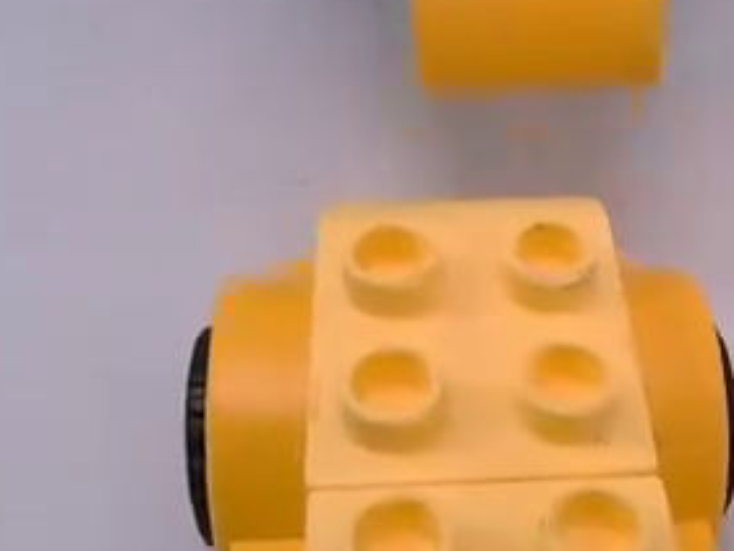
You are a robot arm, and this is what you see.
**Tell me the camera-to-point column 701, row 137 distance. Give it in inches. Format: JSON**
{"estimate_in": 7.3}

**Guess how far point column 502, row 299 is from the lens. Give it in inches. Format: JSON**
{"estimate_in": 4.1}

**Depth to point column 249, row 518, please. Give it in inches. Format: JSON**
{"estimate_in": 4.2}

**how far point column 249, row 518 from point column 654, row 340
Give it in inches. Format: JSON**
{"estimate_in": 1.8}

